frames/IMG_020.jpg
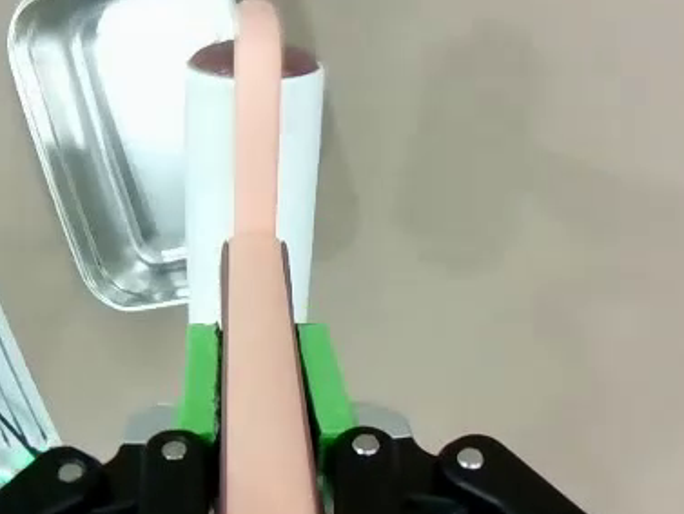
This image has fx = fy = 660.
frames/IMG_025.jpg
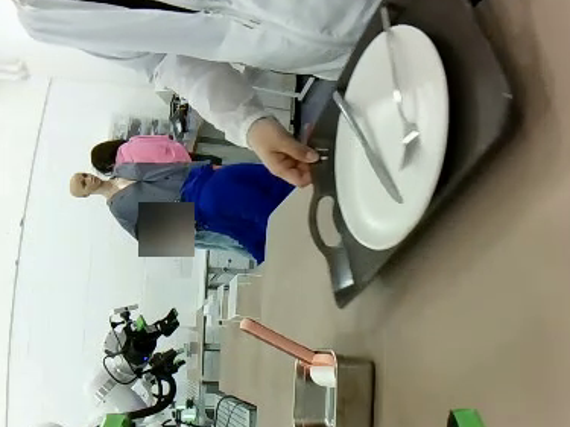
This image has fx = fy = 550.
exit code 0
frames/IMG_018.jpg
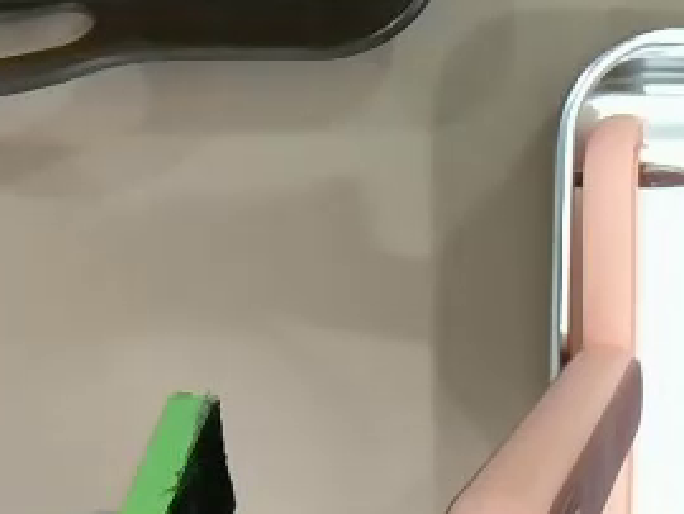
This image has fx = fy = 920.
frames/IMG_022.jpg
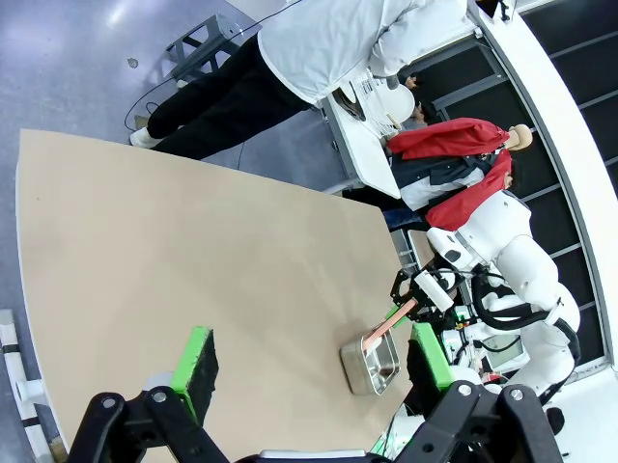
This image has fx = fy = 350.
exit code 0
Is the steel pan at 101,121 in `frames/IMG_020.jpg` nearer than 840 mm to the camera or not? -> yes
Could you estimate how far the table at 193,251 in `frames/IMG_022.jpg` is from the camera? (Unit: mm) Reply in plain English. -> The camera sees the table at 193,251 in `frames/IMG_022.jpg` at a depth of 448 mm.
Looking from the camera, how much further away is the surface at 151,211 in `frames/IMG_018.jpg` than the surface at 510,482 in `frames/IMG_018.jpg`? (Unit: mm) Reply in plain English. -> Relative to the surface at 510,482 in `frames/IMG_018.jpg`, the surface at 151,211 in `frames/IMG_018.jpg` is further back by 142 mm.
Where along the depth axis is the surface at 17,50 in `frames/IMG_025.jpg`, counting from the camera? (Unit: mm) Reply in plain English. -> The camera sees the surface at 17,50 in `frames/IMG_025.jpg` at a depth of 4763 mm.
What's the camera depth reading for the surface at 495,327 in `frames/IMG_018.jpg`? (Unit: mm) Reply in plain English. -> The distance from the camera to the surface at 495,327 in `frames/IMG_018.jpg` is 280 mm.
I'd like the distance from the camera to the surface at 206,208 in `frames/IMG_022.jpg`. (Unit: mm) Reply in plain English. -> The range from the camera to the surface at 206,208 in `frames/IMG_022.jpg` is 496 mm.
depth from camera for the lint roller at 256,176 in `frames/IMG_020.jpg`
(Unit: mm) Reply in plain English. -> The distance between the lens and the lint roller at 256,176 in `frames/IMG_020.jpg` is 174 mm.
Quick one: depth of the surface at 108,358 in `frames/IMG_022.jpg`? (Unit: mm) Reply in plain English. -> The distance between the lens and the surface at 108,358 in `frames/IMG_022.jpg` is 293 mm.
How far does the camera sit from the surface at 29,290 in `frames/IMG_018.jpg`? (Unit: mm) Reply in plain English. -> Along the camera's viewing axis, the surface at 29,290 in `frames/IMG_018.jpg` is 283 mm out.
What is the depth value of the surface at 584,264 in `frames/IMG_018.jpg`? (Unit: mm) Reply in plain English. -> The surface at 584,264 in `frames/IMG_018.jpg` sits 222 mm from the camera.
